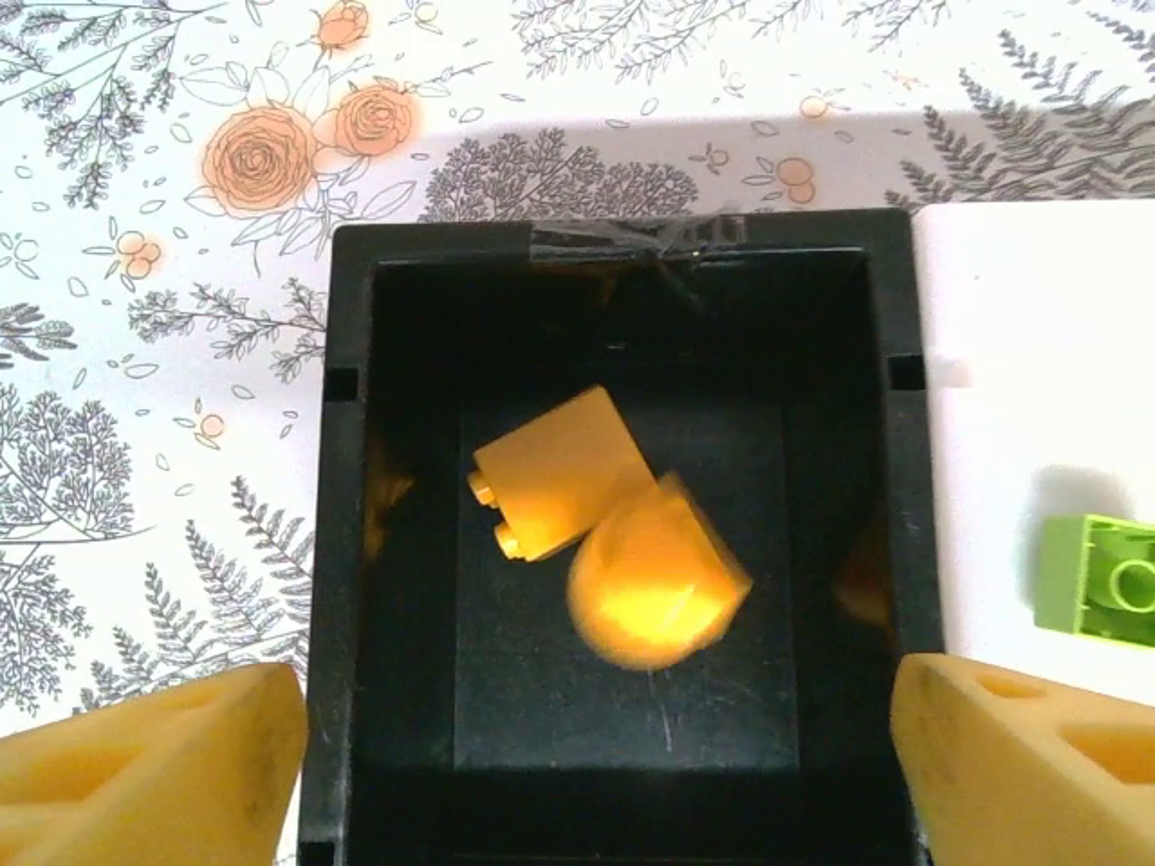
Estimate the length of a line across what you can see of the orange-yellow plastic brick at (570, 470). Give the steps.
True size ≈ 3.8 cm
Edges: (499, 509), (631, 438)
Size in the image = √((631 − 499)² + (509 − 438)²) = 150 px
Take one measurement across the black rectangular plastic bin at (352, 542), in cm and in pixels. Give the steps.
True size ≈ 11.8 cm
Edges: (316, 537), (933, 537)
Size in the image = 933 − 316 = 617 px
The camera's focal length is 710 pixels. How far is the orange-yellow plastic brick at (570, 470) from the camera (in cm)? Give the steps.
Depth = focal length × true size / size in the image = 710 × 3.8 / 150 = 18.0 cm
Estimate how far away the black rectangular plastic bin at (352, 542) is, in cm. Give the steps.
Depth = focal length × true size / size in the image = 710 × 11.8 / 617 = 13.6 cm
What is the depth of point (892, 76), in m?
0.231
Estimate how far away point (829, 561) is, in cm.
16.9
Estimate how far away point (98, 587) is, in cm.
21.8
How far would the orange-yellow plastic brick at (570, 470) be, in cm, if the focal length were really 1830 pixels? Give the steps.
Depth = focal length × true size / size in the image = 1830 × 3.8 / 150 = 46.4 cm
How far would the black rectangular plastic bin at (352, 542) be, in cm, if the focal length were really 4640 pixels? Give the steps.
Depth = focal length × true size / size in the image = 4640 × 11.8 / 617 = 88.7 cm
